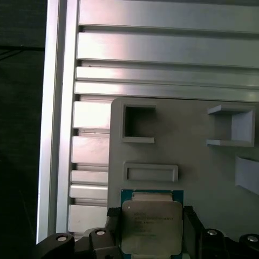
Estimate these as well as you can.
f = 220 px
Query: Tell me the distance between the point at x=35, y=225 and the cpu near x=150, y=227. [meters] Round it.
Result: 1.17
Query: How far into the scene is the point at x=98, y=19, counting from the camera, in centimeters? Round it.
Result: 25
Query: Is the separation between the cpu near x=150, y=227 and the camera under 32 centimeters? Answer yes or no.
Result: yes
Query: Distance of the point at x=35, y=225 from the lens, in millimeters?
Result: 1114
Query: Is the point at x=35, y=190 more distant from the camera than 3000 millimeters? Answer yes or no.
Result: no
